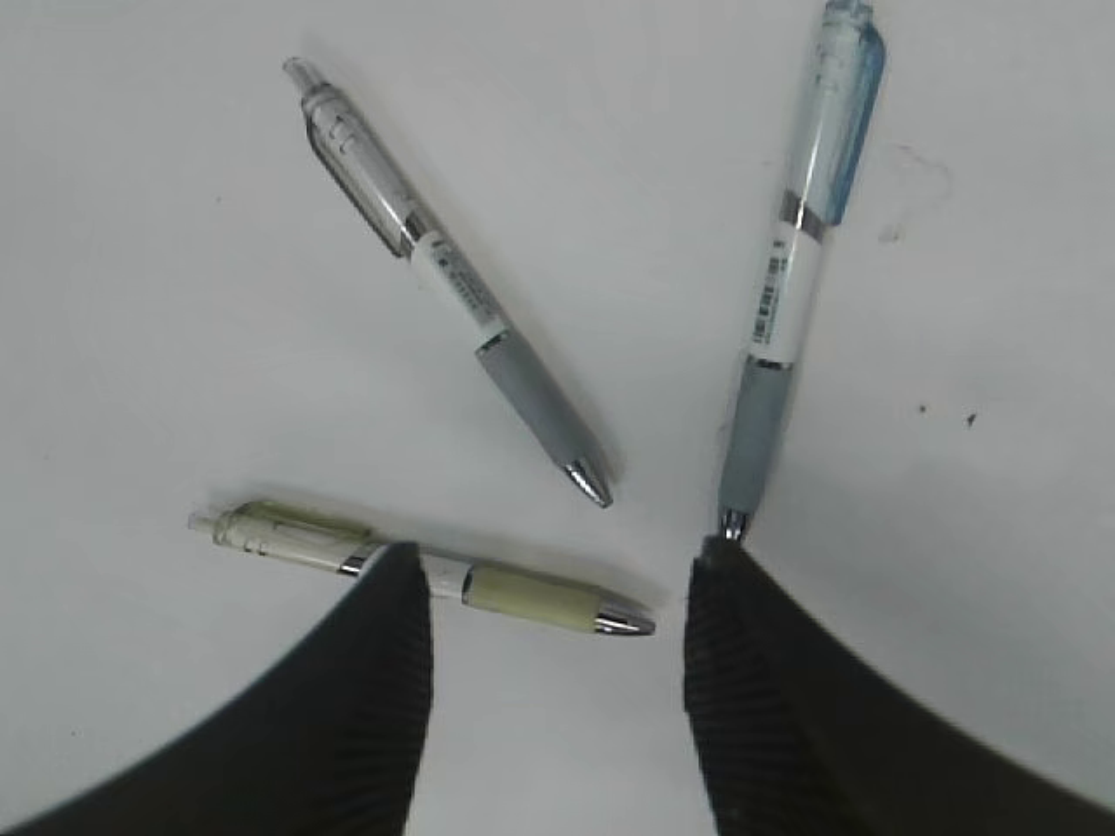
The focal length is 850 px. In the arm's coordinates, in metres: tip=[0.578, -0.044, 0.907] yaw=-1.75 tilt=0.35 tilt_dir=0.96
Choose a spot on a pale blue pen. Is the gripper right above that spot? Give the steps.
Pale blue pen: at (845, 74)
Where the gripper would land: (679, 362)
Error right in the picture: about 0.036 m
Error up in the picture: about 0.072 m
Picture right, in the arm's axes = (cos(yaw), sin(yaw)) = (cos(-1.75), sin(-1.75)) = (-0.178, -0.984)
Picture up, in the arm's axes = (-sin(yaw), cos(yaw)) = (0.984, -0.178)
Move = error right * picture right + error up * picture up = 0.036 * (-0.178, -0.984) + 0.072 * (0.984, -0.178) = (0.064, -0.048) m
Target = tip + move = (0.578, -0.044) + (0.064, -0.048) = (0.642, -0.092) m
Distance to move = sqrt(0.064^2 + (-0.048)^2) = 0.080 m
Lined up (within 0.02 m)? 0.080 >= 0.02, so no
